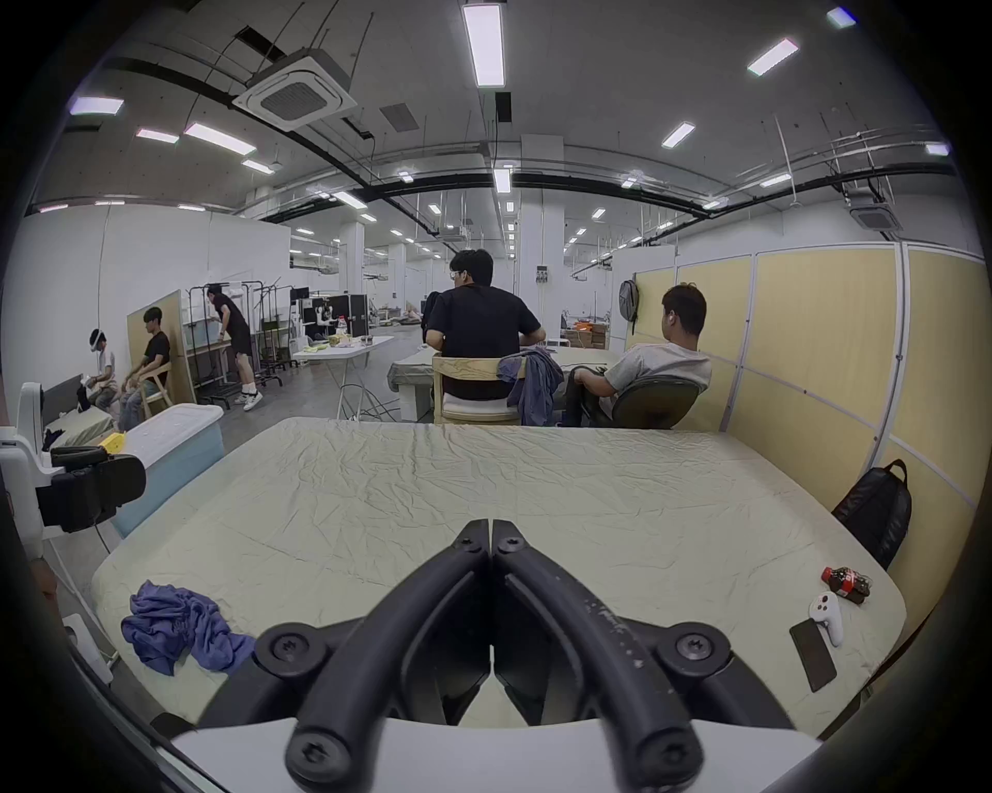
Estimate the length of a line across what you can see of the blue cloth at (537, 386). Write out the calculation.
True span ≈ 27.8 cm
Edge pixels: (507, 397), (563, 378)
Apparent span = √((563 − 507)² + (397 − 378)²) = 59 px
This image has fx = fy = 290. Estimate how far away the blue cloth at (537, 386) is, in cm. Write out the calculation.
Depth = focal length × true span / apparent span = 290 × 27.8 / 59 = 136.6 cm
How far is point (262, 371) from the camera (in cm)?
365.0
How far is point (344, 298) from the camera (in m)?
5.740
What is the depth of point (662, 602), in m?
0.375
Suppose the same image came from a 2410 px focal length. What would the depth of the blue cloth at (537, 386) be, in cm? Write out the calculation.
Depth = focal length × true span / apparent span = 2410 × 27.8 / 59 = 1135.6 cm
